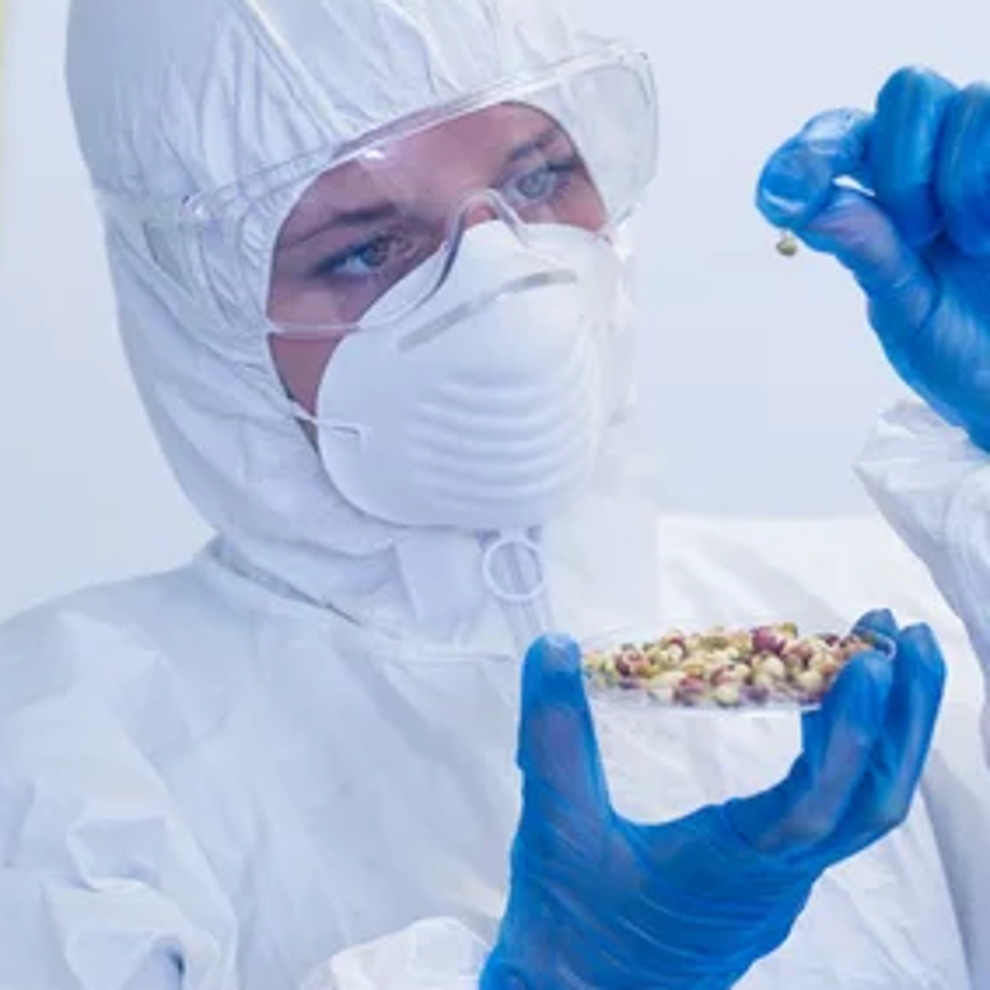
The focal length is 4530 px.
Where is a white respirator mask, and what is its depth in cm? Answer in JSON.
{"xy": [481, 386], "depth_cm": 168.2}
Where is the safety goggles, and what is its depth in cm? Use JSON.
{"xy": [407, 197], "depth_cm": 170.1}
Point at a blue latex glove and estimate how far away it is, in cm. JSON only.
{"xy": [694, 872], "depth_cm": 146.5}
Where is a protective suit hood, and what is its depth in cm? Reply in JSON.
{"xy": [278, 71], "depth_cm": 172.4}
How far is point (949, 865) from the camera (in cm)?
171.5
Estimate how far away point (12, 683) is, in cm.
179.0
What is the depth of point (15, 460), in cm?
235.4
